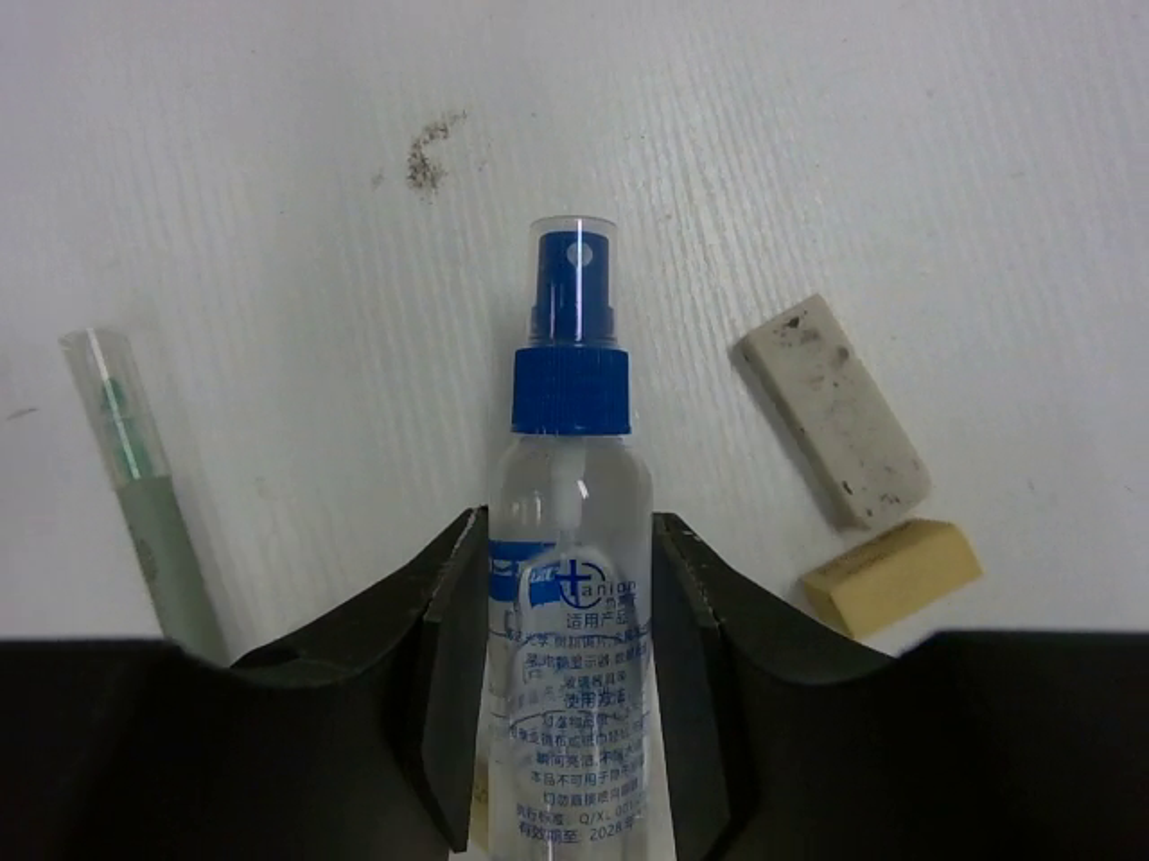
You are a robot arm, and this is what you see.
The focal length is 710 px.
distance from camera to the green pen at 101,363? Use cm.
About 17.2 cm

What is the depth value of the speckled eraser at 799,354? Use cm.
About 16.4 cm

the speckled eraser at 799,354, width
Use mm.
About 21 mm

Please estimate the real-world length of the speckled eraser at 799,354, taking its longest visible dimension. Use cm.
About 5.4 cm

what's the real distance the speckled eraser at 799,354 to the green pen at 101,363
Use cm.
About 16.9 cm

